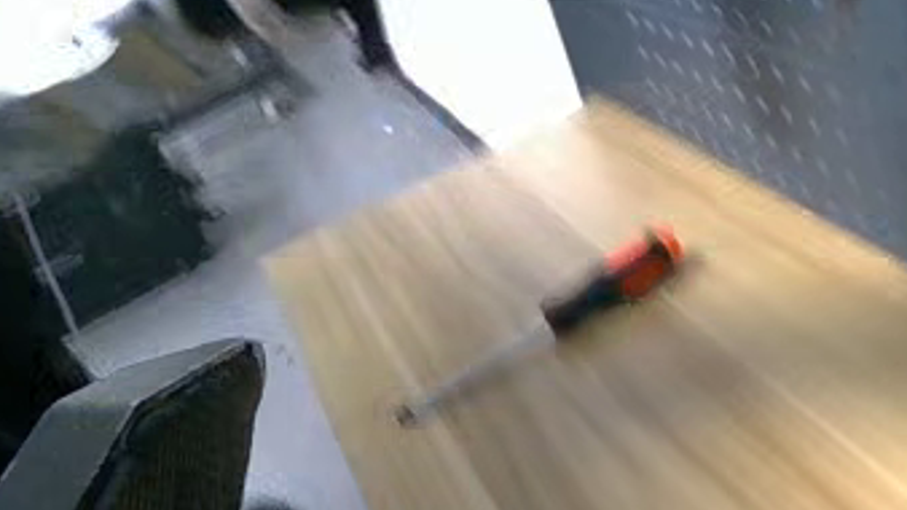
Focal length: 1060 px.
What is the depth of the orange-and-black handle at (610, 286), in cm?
60.2
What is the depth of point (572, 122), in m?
0.810
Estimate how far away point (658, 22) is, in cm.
67.7
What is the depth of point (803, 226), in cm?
57.0
